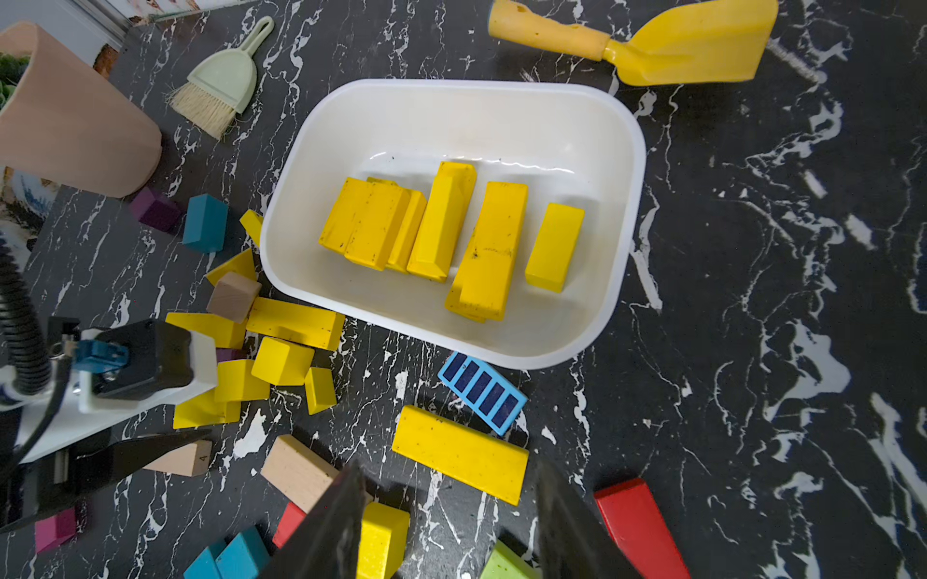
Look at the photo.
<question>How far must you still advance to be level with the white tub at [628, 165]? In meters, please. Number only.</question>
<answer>0.132</answer>
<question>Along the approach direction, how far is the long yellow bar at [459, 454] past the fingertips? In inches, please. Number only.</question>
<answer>3.3</answer>
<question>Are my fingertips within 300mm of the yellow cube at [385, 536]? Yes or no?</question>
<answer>Yes.</answer>
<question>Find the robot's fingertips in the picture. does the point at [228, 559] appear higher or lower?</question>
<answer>Lower.</answer>
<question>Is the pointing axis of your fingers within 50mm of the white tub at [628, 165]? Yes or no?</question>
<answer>No.</answer>
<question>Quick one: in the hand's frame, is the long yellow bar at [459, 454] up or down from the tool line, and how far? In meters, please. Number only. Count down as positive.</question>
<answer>0.096</answer>
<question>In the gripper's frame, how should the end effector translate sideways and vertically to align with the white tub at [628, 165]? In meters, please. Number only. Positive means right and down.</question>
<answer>0.099, -0.067</answer>
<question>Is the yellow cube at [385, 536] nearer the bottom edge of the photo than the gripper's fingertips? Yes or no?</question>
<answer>Yes.</answer>
